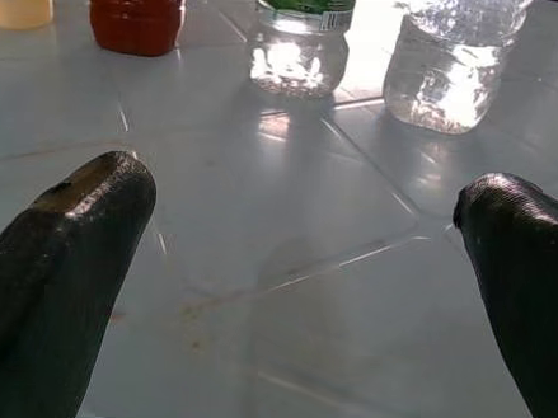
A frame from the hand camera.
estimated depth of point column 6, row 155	0.21 metres
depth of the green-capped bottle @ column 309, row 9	0.27 metres
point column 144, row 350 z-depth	0.14 metres
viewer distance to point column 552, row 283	0.08 metres
